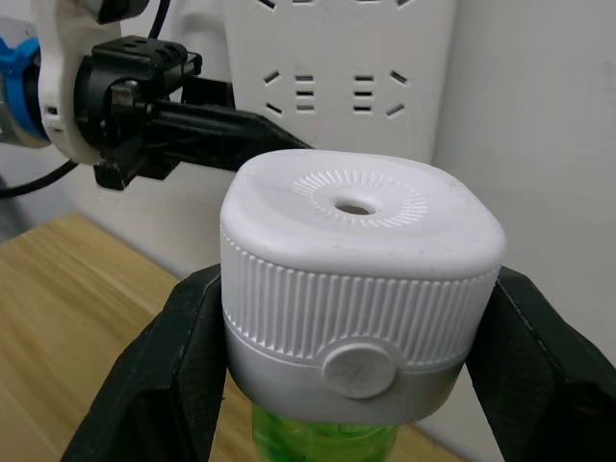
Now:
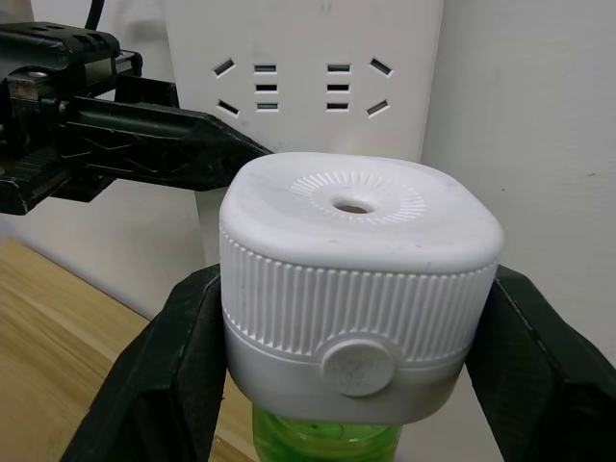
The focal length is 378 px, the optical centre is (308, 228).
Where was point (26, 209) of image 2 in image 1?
[124, 185]
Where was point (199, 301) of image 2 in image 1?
on the gripper
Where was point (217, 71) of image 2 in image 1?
[266, 80]
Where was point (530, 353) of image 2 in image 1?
on the gripper
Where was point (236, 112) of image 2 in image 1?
[280, 112]
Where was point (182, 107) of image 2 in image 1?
[237, 108]
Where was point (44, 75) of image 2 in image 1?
[136, 83]
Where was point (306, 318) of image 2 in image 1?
moved
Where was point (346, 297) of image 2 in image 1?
moved
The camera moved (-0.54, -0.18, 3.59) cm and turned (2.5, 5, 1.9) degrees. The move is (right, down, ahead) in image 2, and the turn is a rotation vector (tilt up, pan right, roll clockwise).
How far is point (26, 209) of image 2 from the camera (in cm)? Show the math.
Match in image 1: (124, 185)
Lens distortion: small
With the camera's turn undone = (124, 185) rotated by (-2.5, -5, -1.9) degrees = (81, 207)
Disparity in x = 81 - 26 = 55 px
Pixels from centre = 81 - 308 = -227 px
Depth = (focal length * move right - pixels from centre * move ahead) / disparity = (378 * (-0.54) - (-227) * 3.59) / 55 = (-204.12 - (-814.93)) / 55 = 610.81 / 55 = 11.1 cm
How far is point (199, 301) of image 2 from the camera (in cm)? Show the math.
Match in image 1: it moves with the camera, so can't triangulate
Depth ≈ 7.4 cm
